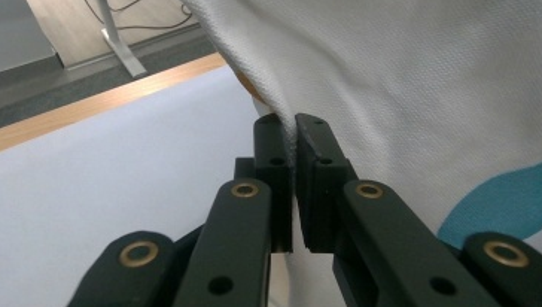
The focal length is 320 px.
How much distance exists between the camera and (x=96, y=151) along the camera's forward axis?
32.3 centimetres

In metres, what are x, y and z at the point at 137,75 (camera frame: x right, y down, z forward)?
(-0.599, -0.352, 1.437)

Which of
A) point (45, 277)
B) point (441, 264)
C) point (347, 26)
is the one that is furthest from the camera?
point (45, 277)

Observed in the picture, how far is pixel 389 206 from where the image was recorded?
0.233 feet

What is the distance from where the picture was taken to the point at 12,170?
0.990 feet

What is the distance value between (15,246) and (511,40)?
1.147 feet

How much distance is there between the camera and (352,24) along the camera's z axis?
136 mm

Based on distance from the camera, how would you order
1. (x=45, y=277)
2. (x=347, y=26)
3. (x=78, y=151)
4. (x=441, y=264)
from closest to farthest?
(x=441, y=264) → (x=347, y=26) → (x=45, y=277) → (x=78, y=151)

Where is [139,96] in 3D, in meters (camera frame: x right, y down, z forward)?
(-0.166, -0.072, 0.403)

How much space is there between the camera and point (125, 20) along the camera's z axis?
182.7 centimetres

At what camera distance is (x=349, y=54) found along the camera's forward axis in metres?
0.143

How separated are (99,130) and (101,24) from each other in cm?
174.9

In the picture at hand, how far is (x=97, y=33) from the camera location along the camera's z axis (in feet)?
5.567

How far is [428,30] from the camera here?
5.68 inches

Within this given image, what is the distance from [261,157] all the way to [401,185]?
0.353 ft

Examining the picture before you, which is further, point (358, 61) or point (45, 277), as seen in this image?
point (45, 277)

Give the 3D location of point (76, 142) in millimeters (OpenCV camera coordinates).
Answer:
(-201, -12, 330)

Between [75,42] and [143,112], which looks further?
[75,42]

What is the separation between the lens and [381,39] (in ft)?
0.472

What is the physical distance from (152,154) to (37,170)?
0.348ft

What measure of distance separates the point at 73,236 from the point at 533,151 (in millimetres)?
320

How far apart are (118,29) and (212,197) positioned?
1.810 metres
